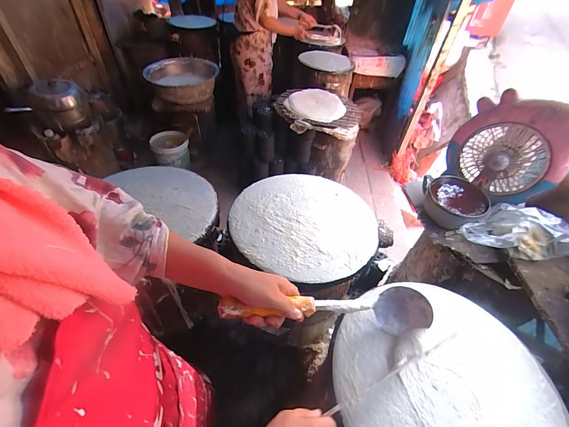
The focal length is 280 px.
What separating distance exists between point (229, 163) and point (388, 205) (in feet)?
4.16

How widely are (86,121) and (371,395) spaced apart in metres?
1.96

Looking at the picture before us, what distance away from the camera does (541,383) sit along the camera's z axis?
0.48 m

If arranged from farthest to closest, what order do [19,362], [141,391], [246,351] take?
[246,351], [141,391], [19,362]

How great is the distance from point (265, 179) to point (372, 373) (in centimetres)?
56.9

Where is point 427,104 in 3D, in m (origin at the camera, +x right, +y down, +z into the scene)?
(1.221, -0.927, 2.399)

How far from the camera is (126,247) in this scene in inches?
13.90

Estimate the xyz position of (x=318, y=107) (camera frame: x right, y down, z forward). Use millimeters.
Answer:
(200, -625, 1652)

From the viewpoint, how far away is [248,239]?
0.66 m

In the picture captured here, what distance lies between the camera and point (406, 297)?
20.50 inches

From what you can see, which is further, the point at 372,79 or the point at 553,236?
the point at 372,79

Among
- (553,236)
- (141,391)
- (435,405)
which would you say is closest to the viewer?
(141,391)

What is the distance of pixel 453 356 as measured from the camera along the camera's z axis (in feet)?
1.60

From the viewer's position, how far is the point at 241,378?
1.31 meters

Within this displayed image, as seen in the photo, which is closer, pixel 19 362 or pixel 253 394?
pixel 19 362

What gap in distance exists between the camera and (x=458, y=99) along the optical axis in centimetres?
227.7

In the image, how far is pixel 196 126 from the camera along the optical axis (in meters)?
2.05

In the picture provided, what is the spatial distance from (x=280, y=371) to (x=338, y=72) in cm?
180.1

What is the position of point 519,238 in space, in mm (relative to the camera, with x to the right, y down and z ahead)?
(546, 57, 656)

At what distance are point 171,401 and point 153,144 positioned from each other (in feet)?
6.30

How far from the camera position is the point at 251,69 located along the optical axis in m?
2.01

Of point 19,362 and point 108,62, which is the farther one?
point 108,62

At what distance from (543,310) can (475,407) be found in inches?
11.70
